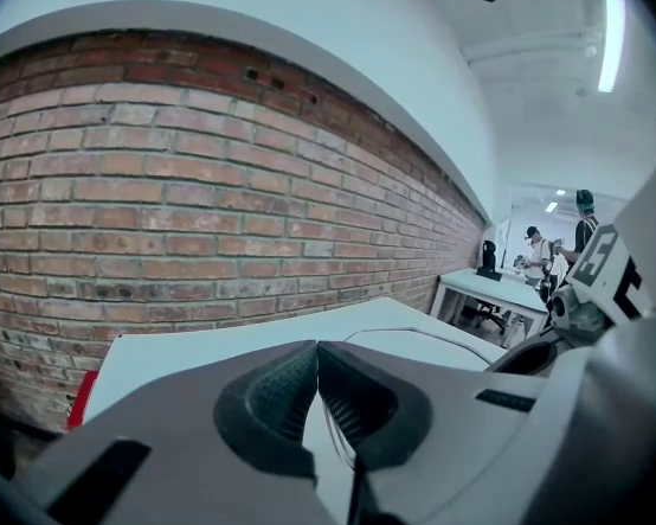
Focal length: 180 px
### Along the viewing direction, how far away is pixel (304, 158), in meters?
Somewhere near 0.460 meters.

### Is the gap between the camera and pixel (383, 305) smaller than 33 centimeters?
no

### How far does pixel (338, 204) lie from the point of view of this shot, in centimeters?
Depth: 56.9 centimeters.

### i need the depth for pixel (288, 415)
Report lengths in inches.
3.0 inches or so.

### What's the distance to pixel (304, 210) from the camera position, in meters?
0.503 meters.

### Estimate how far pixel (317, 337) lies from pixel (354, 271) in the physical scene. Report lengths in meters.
Close to 0.362 meters.

